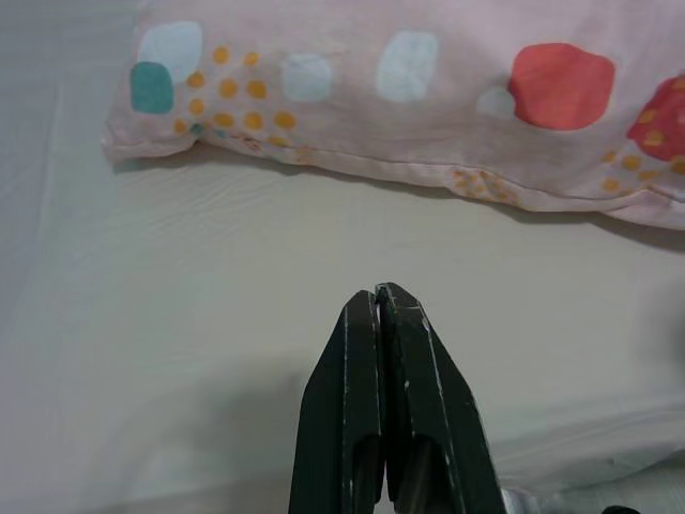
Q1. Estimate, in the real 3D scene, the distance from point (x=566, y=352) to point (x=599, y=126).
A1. 14.8 cm.

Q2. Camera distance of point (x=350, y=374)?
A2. 7.4 cm.

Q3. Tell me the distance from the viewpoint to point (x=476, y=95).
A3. 26.5 cm.

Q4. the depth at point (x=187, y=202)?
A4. 40.0 cm.

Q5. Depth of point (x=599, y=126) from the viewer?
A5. 25.3 cm.

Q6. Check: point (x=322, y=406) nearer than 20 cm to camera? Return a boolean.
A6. True

